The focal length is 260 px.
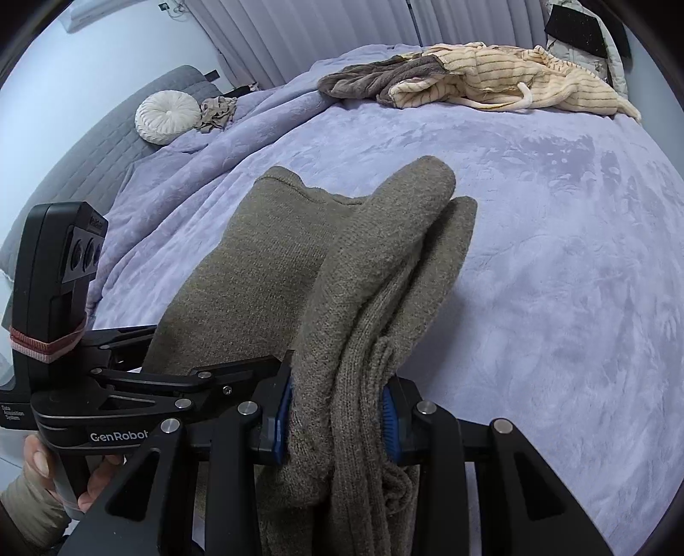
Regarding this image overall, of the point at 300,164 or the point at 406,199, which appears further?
the point at 300,164

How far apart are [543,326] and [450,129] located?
1.021 feet

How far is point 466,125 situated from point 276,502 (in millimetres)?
461

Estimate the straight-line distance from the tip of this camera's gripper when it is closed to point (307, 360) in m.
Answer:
0.04

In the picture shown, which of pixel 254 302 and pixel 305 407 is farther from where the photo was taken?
pixel 254 302

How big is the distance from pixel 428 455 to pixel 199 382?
0.09 meters

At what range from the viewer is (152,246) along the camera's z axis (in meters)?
0.49

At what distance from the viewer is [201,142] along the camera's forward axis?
2.855 ft

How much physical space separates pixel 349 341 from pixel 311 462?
44 millimetres

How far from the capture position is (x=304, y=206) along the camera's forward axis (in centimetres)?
20.8

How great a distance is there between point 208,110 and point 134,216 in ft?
2.92

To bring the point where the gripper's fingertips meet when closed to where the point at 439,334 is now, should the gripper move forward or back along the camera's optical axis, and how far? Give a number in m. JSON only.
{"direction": "forward", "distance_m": 0.068}

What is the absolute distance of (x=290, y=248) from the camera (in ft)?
0.57

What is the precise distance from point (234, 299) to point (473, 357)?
17.3 cm

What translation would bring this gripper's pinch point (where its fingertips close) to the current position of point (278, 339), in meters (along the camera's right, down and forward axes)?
(-0.033, -0.010, 0.015)

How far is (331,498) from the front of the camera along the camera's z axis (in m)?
0.07

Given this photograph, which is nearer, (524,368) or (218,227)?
(524,368)

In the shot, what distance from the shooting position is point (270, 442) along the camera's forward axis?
65mm

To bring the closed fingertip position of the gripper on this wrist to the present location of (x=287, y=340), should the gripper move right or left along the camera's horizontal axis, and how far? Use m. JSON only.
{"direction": "left", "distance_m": 0.028}

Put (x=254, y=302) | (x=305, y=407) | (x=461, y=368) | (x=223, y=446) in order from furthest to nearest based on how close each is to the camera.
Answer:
(x=461, y=368) → (x=254, y=302) → (x=305, y=407) → (x=223, y=446)

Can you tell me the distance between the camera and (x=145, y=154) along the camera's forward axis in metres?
0.92

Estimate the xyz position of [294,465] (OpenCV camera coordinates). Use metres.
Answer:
(-0.013, 0.055, 0.069)

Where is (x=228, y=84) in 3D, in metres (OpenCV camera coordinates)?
(-0.887, -1.728, 1.545)

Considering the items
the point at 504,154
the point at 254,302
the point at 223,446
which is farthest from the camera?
the point at 504,154

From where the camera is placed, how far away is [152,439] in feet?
0.18

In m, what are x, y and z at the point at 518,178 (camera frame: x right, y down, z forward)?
(0.226, -0.140, 0.242)

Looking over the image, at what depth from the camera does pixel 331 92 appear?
0.52 metres
